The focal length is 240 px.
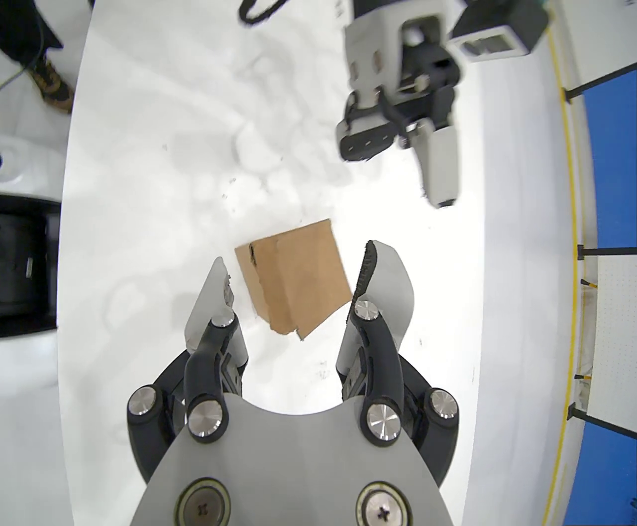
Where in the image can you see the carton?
(294, 274)

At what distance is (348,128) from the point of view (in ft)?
0.722

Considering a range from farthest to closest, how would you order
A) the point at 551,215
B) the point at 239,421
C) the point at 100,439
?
1. the point at 551,215
2. the point at 100,439
3. the point at 239,421

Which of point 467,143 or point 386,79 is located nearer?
point 386,79

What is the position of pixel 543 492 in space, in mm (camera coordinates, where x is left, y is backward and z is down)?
(-1910, -1653, 1881)

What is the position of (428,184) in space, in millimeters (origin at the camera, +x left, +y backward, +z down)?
(-77, -149, -44)

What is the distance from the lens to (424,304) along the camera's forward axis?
1.217ft

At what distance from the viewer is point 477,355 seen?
41.1cm

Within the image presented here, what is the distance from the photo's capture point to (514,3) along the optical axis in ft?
0.458

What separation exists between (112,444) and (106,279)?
15.9 centimetres

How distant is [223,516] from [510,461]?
7.851 ft

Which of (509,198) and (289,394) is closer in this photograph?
(289,394)

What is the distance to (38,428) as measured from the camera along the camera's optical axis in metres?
0.593

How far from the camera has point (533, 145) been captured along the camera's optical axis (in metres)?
1.613

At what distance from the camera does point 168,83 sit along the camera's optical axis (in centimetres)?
25.8

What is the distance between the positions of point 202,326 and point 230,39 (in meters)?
0.345

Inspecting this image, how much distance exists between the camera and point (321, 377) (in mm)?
306

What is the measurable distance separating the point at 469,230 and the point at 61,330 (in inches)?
21.76
